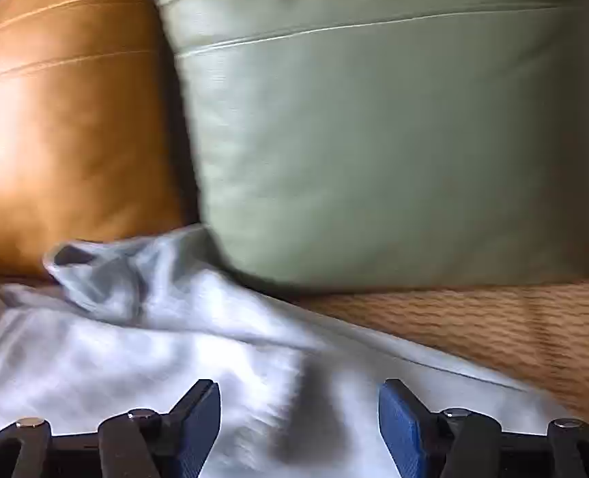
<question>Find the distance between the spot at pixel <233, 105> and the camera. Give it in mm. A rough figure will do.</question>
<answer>459 mm</answer>
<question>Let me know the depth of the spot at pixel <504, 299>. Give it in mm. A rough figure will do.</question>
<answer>475 mm</answer>
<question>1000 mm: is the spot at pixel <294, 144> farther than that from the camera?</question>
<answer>no</answer>
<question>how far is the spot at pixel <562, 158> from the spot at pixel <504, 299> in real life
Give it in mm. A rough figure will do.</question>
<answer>150 mm</answer>
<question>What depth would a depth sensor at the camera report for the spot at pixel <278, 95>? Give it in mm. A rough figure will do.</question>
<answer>441 mm</answer>
